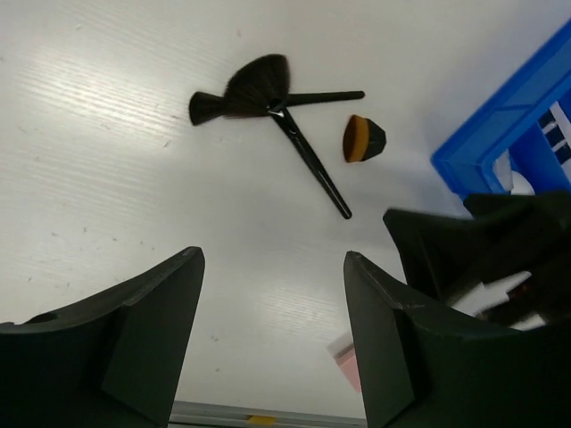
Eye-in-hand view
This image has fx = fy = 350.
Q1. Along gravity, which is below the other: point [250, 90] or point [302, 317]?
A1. Point [302, 317] is lower.

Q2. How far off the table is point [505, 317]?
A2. Its height is 8.4 in.

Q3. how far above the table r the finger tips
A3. The tips are 8.3 in up.

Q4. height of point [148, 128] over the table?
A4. It's 0.0 in up.

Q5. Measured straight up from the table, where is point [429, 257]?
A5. Its height is 7.0 in.

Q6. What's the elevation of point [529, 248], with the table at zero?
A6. It's 9.3 in up.

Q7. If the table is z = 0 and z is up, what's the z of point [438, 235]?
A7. Its height is 7.1 in.

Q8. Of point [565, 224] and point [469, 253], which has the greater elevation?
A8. Point [565, 224] is higher.

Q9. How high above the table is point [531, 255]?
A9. Its height is 9.3 in.

